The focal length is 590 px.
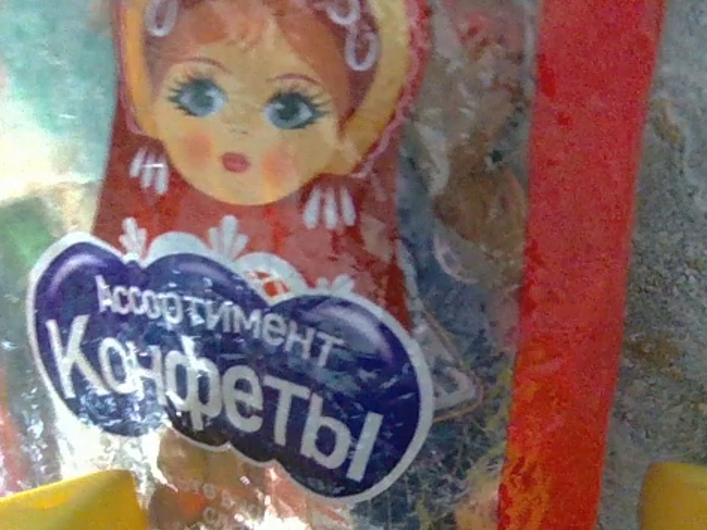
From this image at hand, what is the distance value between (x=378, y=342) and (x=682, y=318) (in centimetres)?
5.8

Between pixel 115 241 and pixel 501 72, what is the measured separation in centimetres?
5.7

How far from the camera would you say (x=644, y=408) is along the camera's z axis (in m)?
0.100

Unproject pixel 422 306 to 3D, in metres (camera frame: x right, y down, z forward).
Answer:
(0.008, 0.005, 0.070)

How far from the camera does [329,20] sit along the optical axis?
0.068m

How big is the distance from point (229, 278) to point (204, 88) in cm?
2.4

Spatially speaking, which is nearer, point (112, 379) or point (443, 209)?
point (443, 209)

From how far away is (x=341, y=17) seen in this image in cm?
6.8

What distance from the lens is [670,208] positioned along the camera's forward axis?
0.095m

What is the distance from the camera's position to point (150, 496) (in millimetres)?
94

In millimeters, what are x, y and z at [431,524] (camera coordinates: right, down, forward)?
(10, 35, 76)

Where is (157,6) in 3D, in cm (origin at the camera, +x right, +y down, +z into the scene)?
(-2.4, -3.2, 7.5)

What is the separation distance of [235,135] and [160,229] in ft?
0.059

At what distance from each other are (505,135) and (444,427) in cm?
3.7

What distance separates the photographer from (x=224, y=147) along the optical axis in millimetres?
73

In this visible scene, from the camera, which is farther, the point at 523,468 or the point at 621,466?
the point at 621,466

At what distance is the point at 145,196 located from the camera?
8.1 cm

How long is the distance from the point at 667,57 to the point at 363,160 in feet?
0.193

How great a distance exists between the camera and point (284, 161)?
0.234 ft

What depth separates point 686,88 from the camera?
0.091 metres
